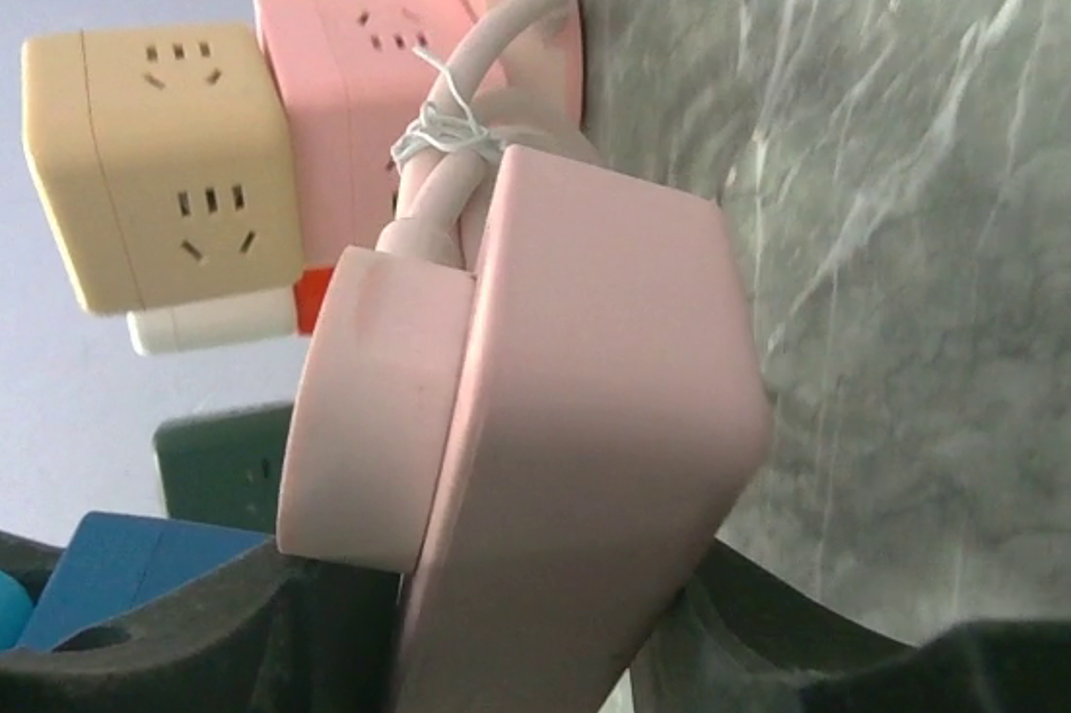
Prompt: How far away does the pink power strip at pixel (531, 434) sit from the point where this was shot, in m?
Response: It's roughly 0.078m from the lens.

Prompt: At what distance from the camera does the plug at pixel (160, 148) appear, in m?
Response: Roughly 0.198m from the viewpoint.

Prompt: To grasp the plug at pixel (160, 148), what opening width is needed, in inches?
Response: Just about 2.3in.

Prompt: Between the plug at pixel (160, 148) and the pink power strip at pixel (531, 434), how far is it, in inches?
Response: It comes to 6.3in.

